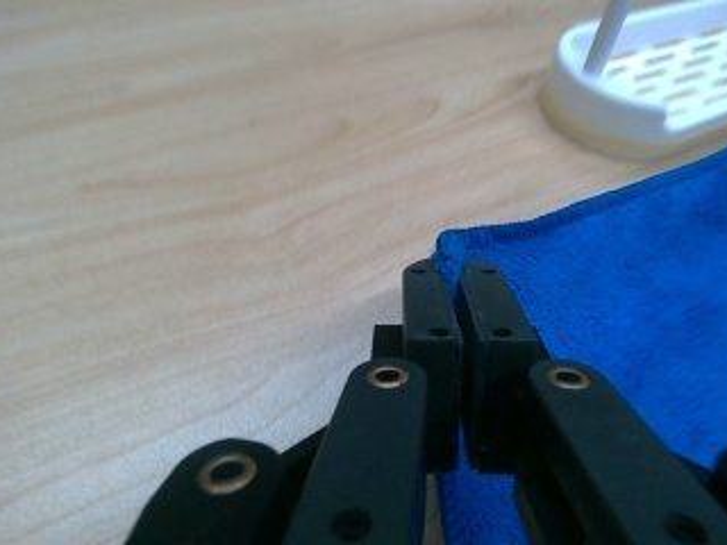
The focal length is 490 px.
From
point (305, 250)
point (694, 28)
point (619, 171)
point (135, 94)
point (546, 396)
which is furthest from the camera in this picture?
point (694, 28)

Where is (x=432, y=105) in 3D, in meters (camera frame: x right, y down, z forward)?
(0.030, -0.072, 0.212)

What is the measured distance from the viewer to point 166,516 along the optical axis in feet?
0.171

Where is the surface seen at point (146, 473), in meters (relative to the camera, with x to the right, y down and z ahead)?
(-0.051, 0.047, 0.119)

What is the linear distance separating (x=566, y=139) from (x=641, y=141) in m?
0.029

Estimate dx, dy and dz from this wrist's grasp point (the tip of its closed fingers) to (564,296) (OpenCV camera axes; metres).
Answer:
(0.040, -0.001, 0.026)

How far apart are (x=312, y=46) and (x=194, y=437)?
0.619 feet

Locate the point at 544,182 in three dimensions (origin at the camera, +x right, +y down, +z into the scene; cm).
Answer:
(6.9, -3.4, 18.3)

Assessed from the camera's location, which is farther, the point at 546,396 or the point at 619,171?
the point at 619,171

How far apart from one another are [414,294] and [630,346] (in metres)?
0.071

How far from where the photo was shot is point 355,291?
15.2cm

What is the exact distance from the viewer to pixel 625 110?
0.177 meters

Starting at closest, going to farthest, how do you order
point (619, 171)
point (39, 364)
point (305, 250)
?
point (39, 364), point (305, 250), point (619, 171)

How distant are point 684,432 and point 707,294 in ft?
0.193

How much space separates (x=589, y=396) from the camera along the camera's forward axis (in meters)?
0.064

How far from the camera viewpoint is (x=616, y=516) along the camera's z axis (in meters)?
0.045

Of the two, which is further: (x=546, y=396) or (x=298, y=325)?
(x=298, y=325)

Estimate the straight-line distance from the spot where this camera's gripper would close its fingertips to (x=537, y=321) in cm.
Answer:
3.6

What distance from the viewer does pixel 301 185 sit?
0.589 ft

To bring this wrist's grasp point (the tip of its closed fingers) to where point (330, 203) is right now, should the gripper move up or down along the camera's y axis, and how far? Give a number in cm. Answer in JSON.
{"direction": "up", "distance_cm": 3.2}

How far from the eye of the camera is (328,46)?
0.239 meters

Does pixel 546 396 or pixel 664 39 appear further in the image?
pixel 664 39

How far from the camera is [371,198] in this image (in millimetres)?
176

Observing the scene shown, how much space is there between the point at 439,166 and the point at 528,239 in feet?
0.172

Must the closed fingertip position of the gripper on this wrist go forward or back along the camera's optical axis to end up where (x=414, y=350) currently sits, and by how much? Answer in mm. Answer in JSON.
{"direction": "back", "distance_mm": 34}

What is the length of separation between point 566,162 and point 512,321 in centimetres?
13.4

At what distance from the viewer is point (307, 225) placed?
16.8 centimetres
